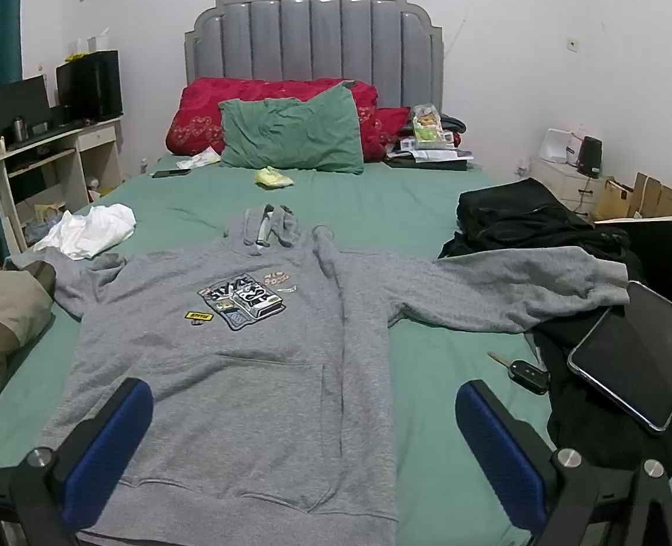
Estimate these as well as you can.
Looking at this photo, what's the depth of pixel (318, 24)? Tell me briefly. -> Approximately 1.67 m.
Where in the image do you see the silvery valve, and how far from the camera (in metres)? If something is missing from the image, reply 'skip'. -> skip
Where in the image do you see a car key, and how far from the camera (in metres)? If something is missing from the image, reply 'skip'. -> (524, 373), 0.45 m
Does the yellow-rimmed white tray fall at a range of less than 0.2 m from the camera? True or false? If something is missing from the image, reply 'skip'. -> skip
